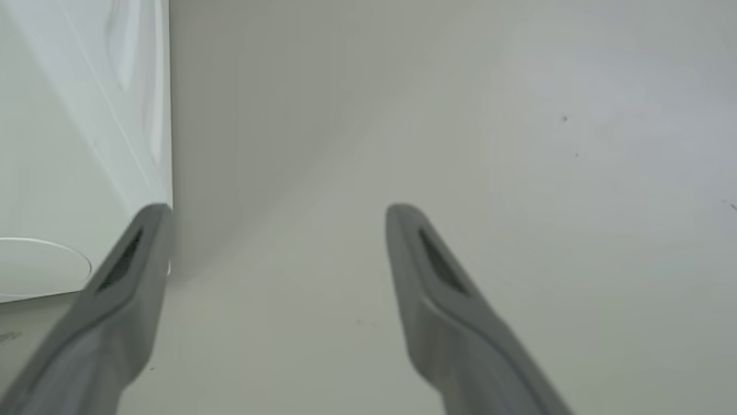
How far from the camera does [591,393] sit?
0.479 m

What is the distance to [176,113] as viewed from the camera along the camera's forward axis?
0.628m

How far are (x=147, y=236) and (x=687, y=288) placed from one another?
0.549 metres

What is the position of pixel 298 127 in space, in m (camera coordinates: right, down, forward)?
(-0.083, -0.094, 0.621)

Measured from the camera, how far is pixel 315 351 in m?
0.481

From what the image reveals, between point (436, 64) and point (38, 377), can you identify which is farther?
point (436, 64)

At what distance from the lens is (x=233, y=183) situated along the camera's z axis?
1.885ft

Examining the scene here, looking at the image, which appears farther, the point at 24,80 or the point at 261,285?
the point at 261,285

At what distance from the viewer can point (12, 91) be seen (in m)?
0.262

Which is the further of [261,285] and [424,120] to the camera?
[424,120]

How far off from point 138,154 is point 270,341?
0.203m

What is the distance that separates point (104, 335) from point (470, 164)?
0.553 metres

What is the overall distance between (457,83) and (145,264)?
2.028 feet

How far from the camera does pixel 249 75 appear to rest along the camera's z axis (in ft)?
2.189

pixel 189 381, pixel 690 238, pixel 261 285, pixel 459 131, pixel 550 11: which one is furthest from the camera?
pixel 550 11

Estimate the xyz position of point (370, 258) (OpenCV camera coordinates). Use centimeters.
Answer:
(0.0, 4.8, 53.3)

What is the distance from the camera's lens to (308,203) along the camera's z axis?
1.852 ft

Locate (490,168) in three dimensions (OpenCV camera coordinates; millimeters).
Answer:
(125, -43, 603)

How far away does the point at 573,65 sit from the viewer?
0.694m

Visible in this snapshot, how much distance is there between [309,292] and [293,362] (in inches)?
2.68

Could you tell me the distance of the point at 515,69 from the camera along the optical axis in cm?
68.7

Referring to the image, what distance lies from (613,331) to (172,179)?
45.0 cm

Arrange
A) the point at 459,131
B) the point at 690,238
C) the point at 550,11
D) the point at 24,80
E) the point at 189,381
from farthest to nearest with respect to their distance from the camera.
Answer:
1. the point at 550,11
2. the point at 459,131
3. the point at 690,238
4. the point at 189,381
5. the point at 24,80
